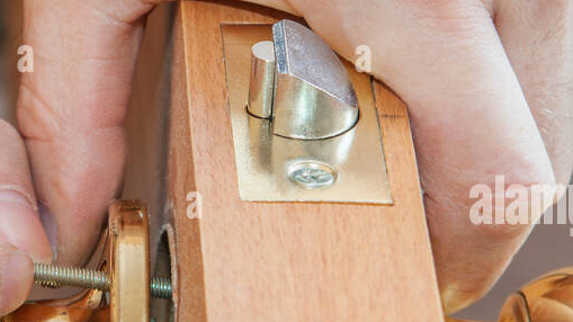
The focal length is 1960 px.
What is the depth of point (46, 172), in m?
0.408
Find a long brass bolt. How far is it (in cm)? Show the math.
Location: (91, 279)
Edge pixels: (32, 273), (173, 289)
Size in the image = √((173 - 32)² + (289 - 273)²) = 142 px
Actual size ≈ 2.7 cm
Distance from the camera = focal length × actual size / size in the image = 1960 × 2.7 / 142 = 37.3 cm
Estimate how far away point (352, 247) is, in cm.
32.3
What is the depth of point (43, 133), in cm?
40.4
